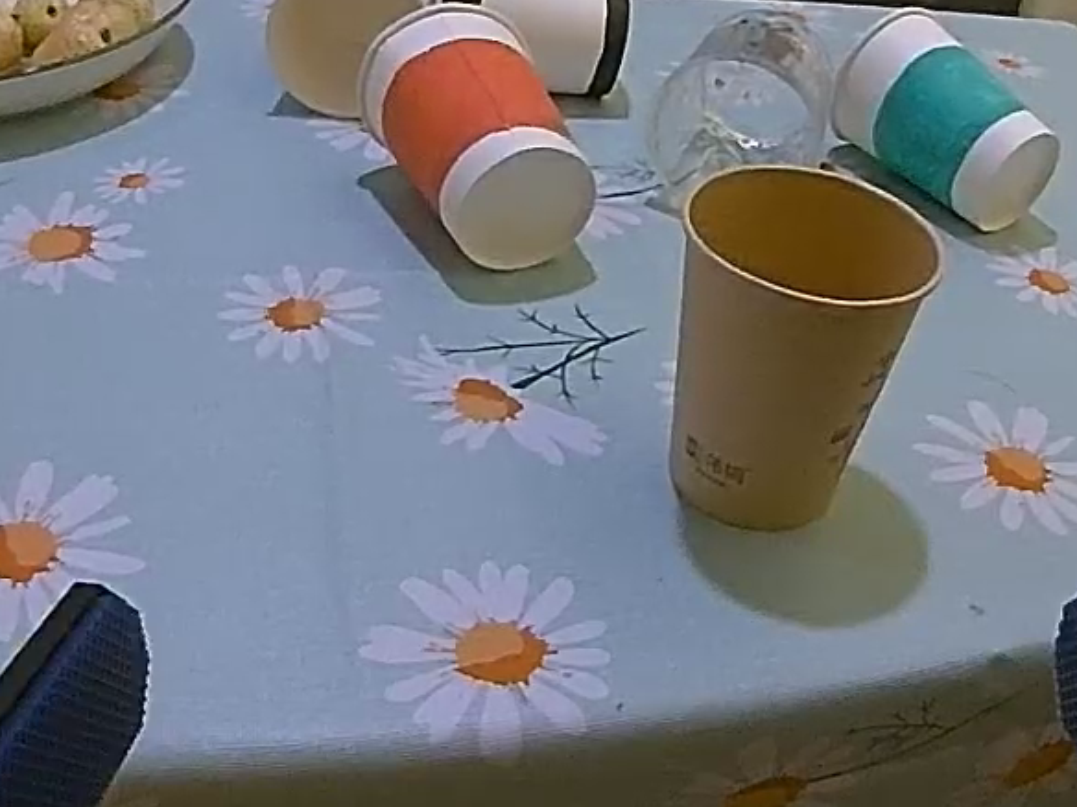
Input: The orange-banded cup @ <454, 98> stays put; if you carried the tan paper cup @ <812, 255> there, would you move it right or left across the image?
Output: Left
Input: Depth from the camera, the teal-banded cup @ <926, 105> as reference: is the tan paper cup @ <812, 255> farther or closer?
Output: Closer
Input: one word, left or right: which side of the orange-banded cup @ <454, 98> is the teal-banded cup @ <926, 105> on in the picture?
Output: Right
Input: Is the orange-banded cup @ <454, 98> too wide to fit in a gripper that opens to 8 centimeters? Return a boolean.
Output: False
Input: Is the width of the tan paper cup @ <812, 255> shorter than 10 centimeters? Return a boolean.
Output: True
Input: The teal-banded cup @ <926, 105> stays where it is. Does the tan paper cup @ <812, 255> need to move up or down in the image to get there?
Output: Up
